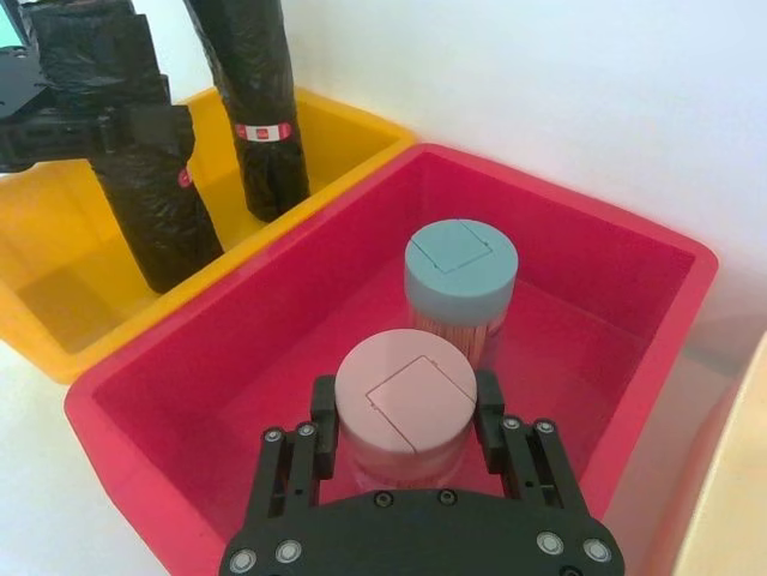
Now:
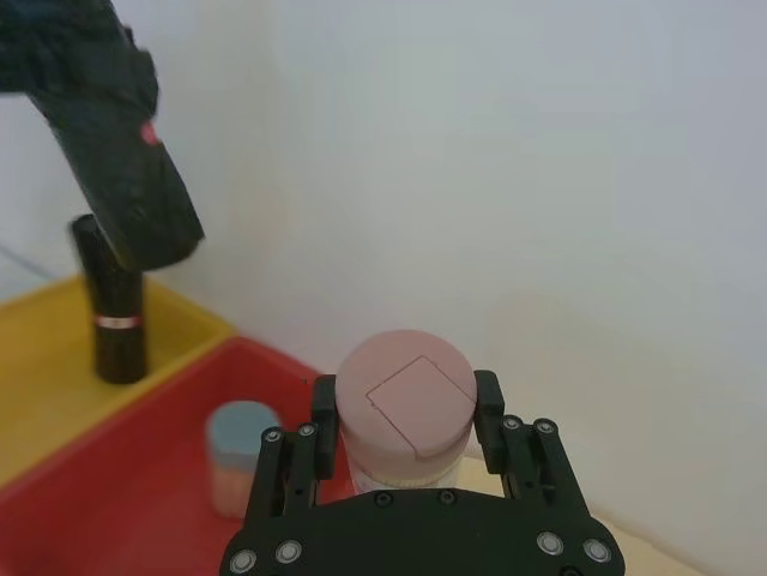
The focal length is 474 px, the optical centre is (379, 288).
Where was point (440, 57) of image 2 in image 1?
out of view
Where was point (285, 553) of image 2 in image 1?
on the gripper
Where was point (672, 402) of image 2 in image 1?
out of view
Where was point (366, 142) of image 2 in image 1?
out of view
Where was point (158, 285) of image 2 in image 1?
[312, 93]
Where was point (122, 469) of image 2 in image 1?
[292, 322]
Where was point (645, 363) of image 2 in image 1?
out of view
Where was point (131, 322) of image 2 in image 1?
[281, 131]
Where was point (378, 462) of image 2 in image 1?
moved
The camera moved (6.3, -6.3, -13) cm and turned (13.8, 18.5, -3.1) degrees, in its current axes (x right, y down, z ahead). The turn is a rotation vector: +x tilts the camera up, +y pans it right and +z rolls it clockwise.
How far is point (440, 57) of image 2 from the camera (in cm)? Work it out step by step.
Match in image 1: out of view, so can't triangulate
Depth ≈ 27.0 cm
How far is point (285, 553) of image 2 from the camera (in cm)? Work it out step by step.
Match in image 1: it moves with the camera, so can't triangulate
Depth ≈ 10.0 cm
